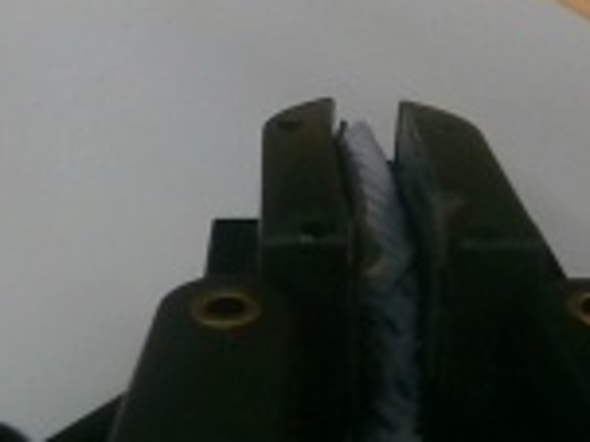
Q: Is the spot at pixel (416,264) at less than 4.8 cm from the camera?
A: no
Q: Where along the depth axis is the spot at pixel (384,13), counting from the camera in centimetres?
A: 22.2
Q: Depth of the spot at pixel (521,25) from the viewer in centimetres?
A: 21.8
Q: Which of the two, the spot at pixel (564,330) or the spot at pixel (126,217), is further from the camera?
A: spot at pixel (126,217)
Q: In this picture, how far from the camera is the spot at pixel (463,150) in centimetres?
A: 10.0
